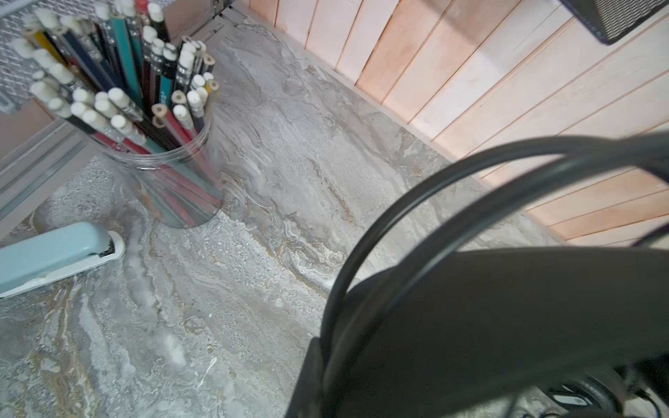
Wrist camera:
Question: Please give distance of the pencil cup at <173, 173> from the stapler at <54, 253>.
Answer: About 127 millimetres

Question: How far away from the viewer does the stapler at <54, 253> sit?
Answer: About 199 millimetres

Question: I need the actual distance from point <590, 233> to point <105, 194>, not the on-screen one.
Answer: About 904 millimetres

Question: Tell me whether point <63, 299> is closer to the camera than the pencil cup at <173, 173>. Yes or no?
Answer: No

